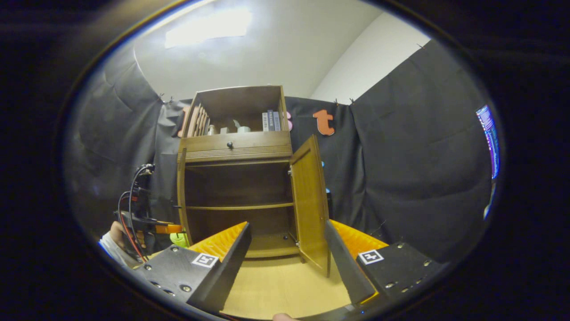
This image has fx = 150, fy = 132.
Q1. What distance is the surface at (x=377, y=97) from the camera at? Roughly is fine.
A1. 42 in from the camera.

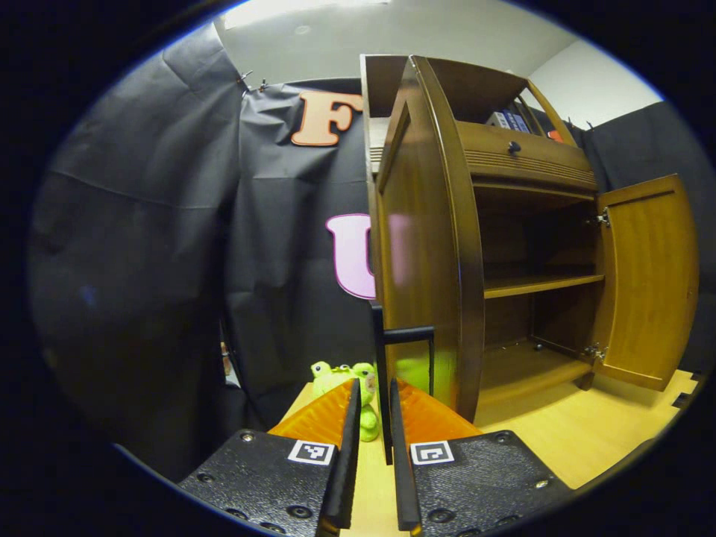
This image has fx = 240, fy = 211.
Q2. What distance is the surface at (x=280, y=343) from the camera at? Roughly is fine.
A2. 27 in from the camera.

